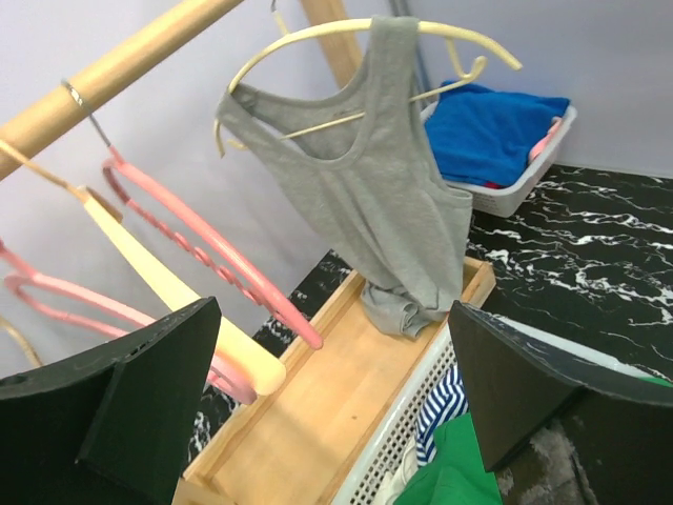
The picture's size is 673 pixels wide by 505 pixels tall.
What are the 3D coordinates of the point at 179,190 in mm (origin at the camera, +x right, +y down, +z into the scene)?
(-261, -107, 671)

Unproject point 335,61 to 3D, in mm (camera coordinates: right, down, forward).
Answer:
(-3, -240, 502)

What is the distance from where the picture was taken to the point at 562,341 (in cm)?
49.4

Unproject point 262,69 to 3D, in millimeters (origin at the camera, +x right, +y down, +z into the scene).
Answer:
(-131, -324, 709)

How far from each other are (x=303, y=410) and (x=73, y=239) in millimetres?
446

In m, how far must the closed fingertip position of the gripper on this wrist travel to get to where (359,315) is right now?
0.64

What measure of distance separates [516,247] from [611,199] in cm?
18.7

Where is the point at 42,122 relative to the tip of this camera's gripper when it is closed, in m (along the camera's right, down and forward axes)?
(-0.226, -0.123, 0.164)

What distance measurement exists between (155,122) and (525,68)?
0.69 metres

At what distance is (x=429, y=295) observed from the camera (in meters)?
0.65

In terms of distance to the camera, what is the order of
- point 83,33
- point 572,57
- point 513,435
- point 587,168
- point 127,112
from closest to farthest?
point 513,435 → point 83,33 → point 127,112 → point 572,57 → point 587,168

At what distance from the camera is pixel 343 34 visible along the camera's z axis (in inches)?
18.26

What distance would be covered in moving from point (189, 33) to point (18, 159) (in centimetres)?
17.8

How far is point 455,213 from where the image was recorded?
1.895ft

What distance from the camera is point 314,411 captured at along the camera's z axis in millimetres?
685

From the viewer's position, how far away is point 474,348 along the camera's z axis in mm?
124

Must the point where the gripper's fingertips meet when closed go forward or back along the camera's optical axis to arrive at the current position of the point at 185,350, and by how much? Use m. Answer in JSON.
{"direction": "back", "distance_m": 0.031}

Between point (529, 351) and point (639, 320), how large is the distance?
0.62m

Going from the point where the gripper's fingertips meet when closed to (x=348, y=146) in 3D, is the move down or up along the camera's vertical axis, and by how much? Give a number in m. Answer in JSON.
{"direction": "up", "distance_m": 0.162}

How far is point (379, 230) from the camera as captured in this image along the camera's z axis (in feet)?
1.96

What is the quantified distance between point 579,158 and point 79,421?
93.3 cm

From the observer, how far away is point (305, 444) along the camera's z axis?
65.4 centimetres

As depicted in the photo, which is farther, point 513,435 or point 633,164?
point 633,164

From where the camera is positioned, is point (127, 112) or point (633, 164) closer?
point (127, 112)

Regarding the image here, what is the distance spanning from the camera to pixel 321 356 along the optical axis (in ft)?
2.48

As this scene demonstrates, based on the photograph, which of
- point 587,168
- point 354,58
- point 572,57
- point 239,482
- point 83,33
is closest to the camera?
point 354,58

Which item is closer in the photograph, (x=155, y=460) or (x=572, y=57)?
(x=155, y=460)
